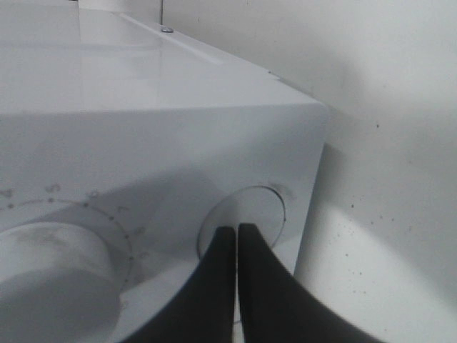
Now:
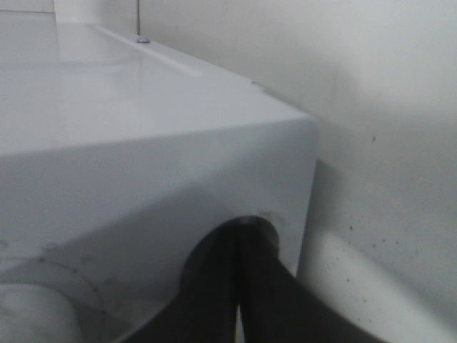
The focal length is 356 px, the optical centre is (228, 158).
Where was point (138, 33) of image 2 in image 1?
[161, 23]
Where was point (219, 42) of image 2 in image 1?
[239, 33]
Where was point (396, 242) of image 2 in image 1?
[392, 219]
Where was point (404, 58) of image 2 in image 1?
[408, 52]
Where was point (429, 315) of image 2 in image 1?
[418, 284]
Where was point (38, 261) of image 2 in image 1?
[83, 205]
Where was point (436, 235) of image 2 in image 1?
[428, 212]
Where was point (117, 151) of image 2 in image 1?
[153, 118]
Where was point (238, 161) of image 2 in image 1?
[254, 135]
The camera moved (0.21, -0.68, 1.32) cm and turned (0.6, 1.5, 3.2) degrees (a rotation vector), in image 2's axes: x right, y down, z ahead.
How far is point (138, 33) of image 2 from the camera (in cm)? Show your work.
In image 1: (161, 23)
Lens distortion: small
With the camera's turn undone = (161, 23) rotated by (-0.6, -1.5, -3.2) degrees = (144, 31)
Shift in x = 144 − 138 = 6 px, too small to triangulate
Depth ≈ 30.1 cm
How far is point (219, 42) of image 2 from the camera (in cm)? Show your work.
In image 1: (239, 33)
Lens distortion: small
With the camera's turn undone = (239, 33) rotated by (-0.6, -1.5, -3.2) degrees = (223, 37)
Shift in y = 37 − 42 = -5 px, too small to triangulate
Depth ≈ 19.2 cm
